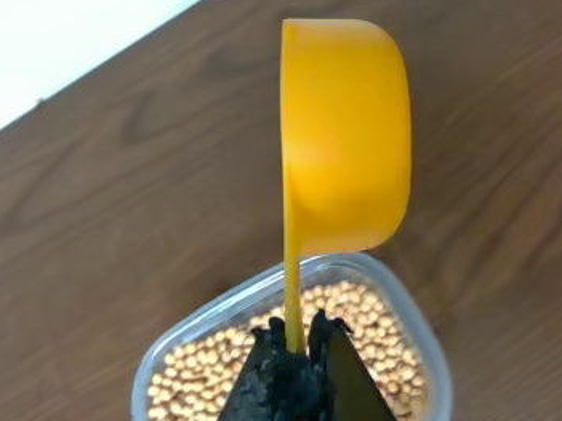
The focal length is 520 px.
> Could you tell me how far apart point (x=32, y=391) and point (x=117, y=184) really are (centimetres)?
approximately 16.6 cm
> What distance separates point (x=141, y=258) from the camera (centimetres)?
approximately 39.9 cm
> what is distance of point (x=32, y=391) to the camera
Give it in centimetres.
approximately 38.5 cm
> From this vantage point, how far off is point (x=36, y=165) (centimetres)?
approximately 46.2 cm
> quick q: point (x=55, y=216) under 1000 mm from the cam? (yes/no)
yes
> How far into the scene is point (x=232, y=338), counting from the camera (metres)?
approximately 0.299 m
